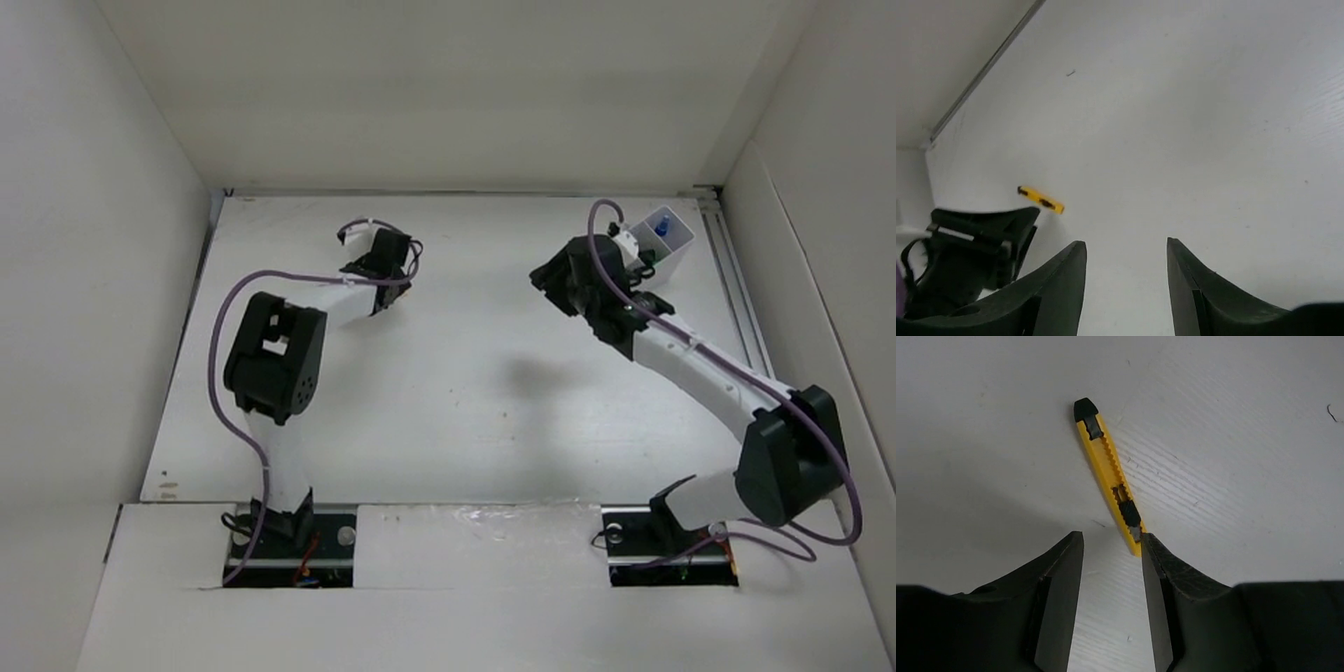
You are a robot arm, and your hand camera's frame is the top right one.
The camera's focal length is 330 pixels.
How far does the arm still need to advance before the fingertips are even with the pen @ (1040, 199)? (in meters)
0.225
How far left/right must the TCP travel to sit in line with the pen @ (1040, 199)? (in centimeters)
left 13.2
